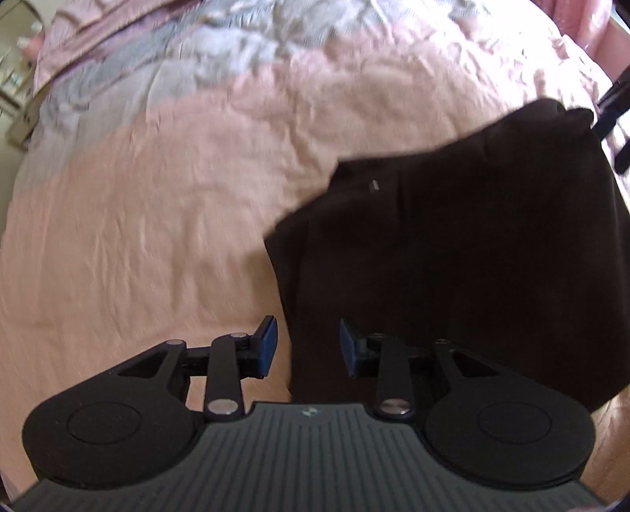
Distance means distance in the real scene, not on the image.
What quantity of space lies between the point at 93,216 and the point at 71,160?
0.27 metres

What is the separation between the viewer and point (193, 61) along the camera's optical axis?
41.6cm

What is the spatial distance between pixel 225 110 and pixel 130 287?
0.25 meters

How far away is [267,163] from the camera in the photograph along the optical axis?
29.2 centimetres

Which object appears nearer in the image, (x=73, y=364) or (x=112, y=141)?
(x=73, y=364)

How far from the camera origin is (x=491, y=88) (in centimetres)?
24.7

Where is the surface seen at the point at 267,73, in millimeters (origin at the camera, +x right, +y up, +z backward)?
(-65, 259, -344)

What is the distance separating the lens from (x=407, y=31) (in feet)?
1.00

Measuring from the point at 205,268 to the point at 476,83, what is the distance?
36.3cm

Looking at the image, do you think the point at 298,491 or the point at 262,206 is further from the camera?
the point at 262,206

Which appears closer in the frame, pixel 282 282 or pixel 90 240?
pixel 282 282

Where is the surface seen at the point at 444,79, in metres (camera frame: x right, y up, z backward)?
(0.149, 0.206, -0.263)

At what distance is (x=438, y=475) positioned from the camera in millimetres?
40

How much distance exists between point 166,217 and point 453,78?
373 mm

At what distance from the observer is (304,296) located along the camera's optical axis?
234 mm

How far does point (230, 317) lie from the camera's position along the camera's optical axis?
0.25m

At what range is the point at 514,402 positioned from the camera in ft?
0.17

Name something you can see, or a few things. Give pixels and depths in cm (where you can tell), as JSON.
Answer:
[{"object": "pale blue-grey band", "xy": [138, 91]}, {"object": "black garment", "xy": [452, 256]}, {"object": "pink bedspread", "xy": [157, 217], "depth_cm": 31.3}]
